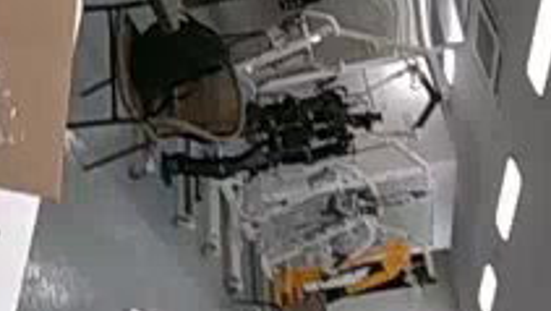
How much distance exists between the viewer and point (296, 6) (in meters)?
5.044

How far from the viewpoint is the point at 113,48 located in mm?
2071

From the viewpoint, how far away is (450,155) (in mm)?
7191

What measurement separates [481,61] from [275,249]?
2869 mm

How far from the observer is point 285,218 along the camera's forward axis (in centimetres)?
548.3

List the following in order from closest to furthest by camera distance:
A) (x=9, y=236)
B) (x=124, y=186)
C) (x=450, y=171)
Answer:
(x=9, y=236)
(x=124, y=186)
(x=450, y=171)

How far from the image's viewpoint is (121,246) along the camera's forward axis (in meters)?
2.819

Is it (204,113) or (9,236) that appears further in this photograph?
(204,113)

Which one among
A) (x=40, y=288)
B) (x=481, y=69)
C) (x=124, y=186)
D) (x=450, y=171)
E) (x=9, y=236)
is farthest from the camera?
(x=450, y=171)

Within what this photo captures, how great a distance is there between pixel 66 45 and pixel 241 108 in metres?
1.690

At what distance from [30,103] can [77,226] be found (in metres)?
1.869

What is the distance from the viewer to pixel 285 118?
3.270 metres

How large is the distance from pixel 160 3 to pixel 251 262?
13.198 feet

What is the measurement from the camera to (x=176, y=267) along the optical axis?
3.510m

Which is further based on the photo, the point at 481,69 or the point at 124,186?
the point at 481,69

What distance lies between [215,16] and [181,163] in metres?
1.869

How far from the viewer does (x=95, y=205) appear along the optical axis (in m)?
2.633

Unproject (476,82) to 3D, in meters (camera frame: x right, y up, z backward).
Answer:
(2.203, 0.799, -6.230)

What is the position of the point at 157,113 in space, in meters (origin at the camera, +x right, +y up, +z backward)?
(-0.477, 0.168, -2.318)

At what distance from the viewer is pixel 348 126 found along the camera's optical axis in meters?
3.322

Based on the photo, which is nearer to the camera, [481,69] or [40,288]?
[40,288]

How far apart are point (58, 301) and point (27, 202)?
5.643ft

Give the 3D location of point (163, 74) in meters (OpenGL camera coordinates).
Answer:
(-0.425, 0.305, -2.169)
